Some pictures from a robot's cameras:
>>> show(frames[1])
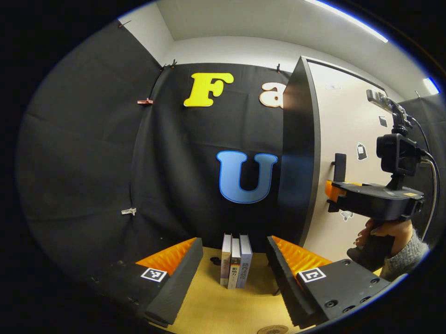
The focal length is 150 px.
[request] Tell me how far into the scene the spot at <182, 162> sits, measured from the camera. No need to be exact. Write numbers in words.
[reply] thirty inches
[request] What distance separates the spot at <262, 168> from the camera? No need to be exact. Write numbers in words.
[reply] thirty inches
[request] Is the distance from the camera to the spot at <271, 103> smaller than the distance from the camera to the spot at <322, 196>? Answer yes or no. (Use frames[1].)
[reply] no
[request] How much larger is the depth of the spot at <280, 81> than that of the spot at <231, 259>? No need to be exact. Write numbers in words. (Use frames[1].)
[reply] seventeen inches
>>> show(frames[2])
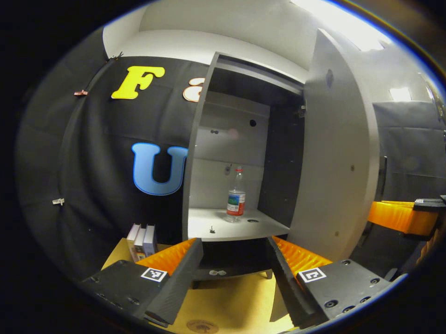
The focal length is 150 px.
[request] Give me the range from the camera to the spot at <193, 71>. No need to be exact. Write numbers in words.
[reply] thirty-two inches
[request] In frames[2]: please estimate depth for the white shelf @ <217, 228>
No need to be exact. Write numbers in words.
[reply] seventeen inches
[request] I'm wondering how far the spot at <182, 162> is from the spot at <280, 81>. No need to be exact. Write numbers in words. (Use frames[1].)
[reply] thirty-five inches
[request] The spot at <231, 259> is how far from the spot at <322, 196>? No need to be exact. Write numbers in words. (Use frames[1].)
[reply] thirteen inches
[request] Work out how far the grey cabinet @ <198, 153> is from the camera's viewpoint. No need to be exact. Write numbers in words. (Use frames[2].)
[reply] twenty-five inches
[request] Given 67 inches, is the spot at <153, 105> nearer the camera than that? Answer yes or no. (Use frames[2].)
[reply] yes
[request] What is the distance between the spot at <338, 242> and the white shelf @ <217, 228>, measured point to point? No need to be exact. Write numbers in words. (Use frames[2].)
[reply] fourteen inches
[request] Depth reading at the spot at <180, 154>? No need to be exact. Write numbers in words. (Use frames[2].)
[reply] thirty inches
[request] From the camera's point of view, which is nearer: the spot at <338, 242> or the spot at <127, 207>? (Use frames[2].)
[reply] the spot at <338, 242>
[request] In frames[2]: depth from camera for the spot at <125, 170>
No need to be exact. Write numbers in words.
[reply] twenty-six inches
